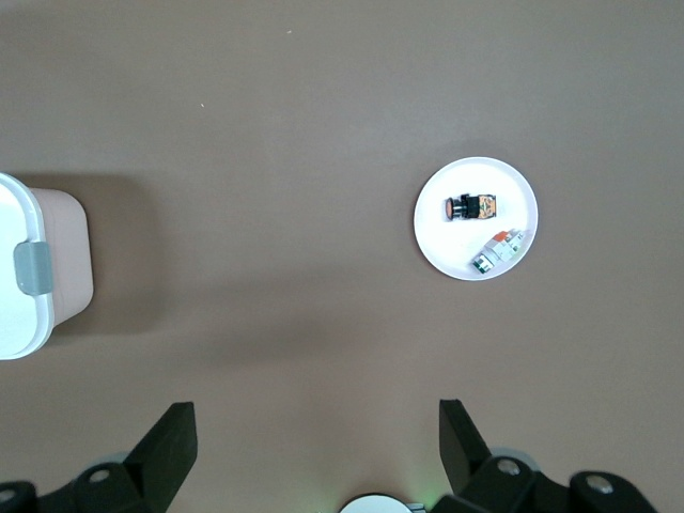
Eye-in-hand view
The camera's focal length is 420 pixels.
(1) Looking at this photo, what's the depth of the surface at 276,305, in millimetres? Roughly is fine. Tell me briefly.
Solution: About 661 mm.
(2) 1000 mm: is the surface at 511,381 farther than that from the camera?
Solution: No
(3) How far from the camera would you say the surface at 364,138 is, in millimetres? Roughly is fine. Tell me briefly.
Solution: 621 mm from the camera.
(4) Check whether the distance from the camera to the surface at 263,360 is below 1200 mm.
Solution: Yes
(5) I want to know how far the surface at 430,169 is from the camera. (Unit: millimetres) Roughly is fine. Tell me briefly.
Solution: Around 627 mm.
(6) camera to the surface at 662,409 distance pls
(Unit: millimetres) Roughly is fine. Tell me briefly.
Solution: The camera is 676 mm from the surface at 662,409.
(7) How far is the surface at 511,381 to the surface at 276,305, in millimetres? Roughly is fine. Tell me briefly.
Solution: 402 mm
